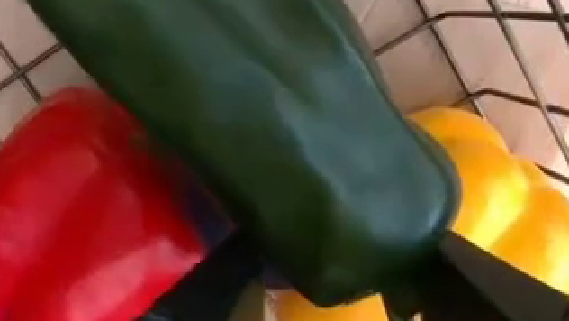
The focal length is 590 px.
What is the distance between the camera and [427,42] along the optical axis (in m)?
0.19

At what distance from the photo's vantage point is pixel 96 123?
0.14 meters

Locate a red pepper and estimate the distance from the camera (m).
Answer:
[71,255], 0.131 m

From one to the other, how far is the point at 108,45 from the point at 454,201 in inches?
2.22

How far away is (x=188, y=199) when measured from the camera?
5.38 inches

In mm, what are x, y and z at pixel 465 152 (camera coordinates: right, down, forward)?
(44, -2, 142)

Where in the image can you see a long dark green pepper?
[215, 45]

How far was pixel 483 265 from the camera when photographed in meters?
0.09

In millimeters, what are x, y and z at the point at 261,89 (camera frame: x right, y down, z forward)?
(-3, -10, 81)

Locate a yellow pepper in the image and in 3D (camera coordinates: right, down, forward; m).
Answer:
[501,228], at (0.050, 0.016, 0.134)

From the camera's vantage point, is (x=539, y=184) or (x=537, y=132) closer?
(x=539, y=184)

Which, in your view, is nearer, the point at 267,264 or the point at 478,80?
the point at 267,264

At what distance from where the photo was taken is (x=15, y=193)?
13.7 cm

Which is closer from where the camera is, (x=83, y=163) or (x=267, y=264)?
(x=267, y=264)

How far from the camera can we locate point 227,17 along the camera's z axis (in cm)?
7.9

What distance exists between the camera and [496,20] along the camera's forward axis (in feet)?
0.60

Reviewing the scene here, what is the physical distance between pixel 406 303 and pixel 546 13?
0.11m

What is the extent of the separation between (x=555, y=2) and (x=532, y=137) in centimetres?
5.1

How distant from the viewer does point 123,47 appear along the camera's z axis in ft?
0.26

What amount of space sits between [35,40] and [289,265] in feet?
0.50
